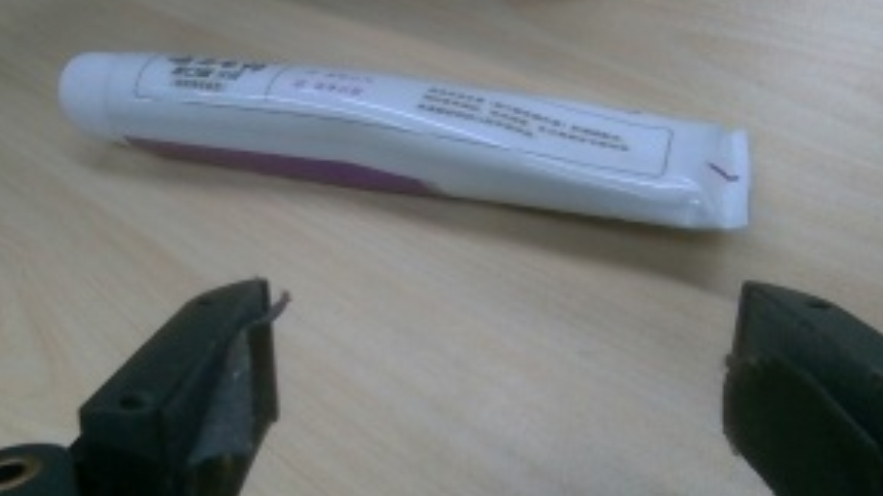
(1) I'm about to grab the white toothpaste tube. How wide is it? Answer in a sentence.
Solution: I'd estimate 2.8 centimeters.
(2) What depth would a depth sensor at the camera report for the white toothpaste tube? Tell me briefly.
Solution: 17.5 centimeters.
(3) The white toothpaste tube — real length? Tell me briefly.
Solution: Estimated 19.8 centimeters.
